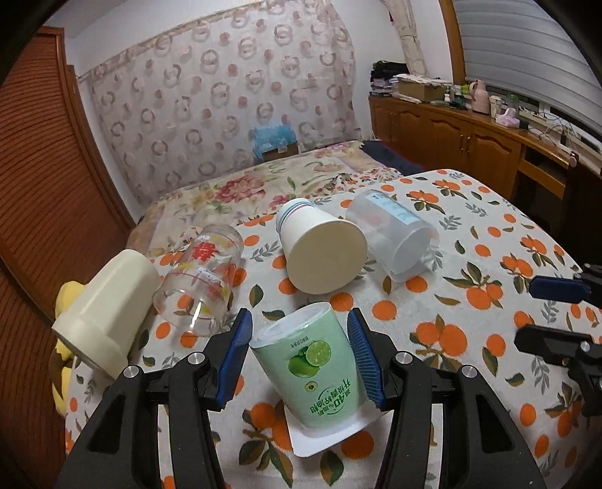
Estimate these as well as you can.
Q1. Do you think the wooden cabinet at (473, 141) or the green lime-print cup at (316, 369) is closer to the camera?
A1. green lime-print cup

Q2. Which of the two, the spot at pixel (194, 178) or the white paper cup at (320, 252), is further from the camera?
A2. spot at pixel (194, 178)

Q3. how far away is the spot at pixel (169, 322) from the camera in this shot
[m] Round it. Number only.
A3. 0.21

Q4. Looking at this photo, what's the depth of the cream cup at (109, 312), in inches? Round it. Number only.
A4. 6

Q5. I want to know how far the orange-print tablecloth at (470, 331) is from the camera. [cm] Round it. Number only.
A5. 14

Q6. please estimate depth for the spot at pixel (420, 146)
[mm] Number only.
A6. 1442

